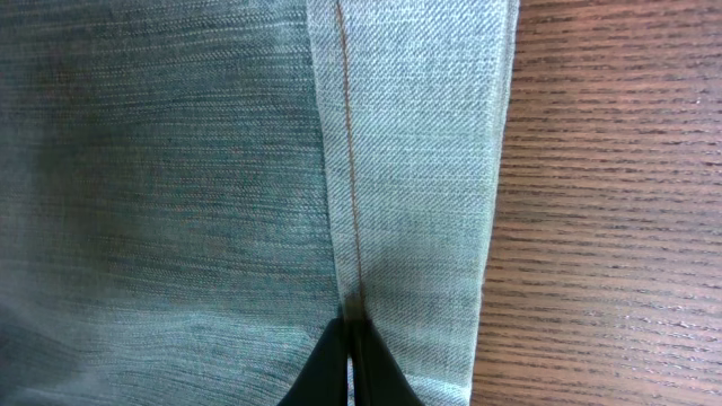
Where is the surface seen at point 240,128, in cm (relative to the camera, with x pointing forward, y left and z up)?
(8.9, 2.8, 1.8)

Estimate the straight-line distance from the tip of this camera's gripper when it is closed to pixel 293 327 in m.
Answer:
0.022

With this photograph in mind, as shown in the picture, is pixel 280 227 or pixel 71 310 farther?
pixel 71 310

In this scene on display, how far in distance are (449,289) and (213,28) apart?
8.2 centimetres

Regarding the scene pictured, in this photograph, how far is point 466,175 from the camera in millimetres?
81

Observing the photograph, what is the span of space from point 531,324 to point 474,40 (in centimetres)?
6.8

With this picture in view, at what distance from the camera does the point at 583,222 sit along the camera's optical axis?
8.0 centimetres

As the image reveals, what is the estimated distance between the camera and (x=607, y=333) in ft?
0.285

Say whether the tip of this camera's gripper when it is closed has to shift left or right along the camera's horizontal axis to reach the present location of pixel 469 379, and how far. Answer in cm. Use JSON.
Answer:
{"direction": "right", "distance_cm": 3.1}

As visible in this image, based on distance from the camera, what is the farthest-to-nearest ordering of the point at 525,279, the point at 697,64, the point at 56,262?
1. the point at 56,262
2. the point at 525,279
3. the point at 697,64

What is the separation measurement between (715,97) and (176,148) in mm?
117

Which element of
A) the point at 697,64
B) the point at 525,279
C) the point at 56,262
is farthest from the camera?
the point at 56,262

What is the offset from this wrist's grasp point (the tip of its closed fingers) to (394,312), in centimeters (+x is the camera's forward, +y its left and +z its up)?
(0.1, -1.0, 0.6)

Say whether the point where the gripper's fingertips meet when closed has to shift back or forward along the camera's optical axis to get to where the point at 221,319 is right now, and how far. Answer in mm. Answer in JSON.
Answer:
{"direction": "forward", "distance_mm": 18}

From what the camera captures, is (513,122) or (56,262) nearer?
(513,122)

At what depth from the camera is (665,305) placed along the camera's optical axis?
8.1cm

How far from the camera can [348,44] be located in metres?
0.075

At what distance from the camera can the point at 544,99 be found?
74mm

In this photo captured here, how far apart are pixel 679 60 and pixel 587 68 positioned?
15mm

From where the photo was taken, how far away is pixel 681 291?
3.14 inches

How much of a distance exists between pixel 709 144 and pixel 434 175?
0.052 m

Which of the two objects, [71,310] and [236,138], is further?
[71,310]

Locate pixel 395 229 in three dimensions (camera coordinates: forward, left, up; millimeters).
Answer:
(88, -9, -7)

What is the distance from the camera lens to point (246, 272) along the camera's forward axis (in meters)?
0.103

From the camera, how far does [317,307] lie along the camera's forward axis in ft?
0.333

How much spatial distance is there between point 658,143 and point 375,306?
7.2 cm

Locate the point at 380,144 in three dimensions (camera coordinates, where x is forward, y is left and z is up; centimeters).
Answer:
(8.2, -0.5, 1.3)
